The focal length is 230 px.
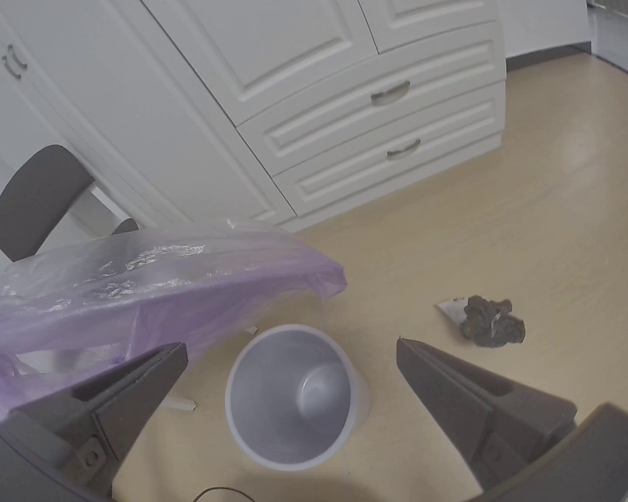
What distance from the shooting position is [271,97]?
18.32 inches

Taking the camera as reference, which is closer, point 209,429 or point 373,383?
point 373,383

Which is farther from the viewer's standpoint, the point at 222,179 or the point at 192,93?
the point at 222,179

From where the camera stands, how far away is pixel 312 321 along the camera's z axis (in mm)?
634

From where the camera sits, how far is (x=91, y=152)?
443 millimetres

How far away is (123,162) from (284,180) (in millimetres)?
498

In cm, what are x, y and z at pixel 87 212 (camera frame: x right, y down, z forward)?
(-83.4, -12.6, 59.2)

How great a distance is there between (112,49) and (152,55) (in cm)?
11.1

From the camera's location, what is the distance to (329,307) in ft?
2.095

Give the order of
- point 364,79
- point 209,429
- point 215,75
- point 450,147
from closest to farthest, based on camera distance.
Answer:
point 215,75 → point 364,79 → point 209,429 → point 450,147

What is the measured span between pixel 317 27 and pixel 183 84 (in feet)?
1.098

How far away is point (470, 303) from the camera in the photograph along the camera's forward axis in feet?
1.220

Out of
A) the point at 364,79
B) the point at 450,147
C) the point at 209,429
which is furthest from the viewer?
the point at 450,147

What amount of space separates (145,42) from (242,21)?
226 millimetres

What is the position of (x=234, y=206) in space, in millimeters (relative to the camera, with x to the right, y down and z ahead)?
(-257, -143, 707)

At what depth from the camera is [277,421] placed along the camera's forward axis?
1.343 feet

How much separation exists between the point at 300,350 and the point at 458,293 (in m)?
0.394

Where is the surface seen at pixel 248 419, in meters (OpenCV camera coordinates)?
(-0.107, 0.302, 0.347)

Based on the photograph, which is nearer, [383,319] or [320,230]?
[383,319]

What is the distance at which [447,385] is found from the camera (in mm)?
67

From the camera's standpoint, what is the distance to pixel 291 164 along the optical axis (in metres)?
0.618

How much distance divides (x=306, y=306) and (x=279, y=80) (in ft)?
1.976

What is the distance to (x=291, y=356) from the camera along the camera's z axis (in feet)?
1.498
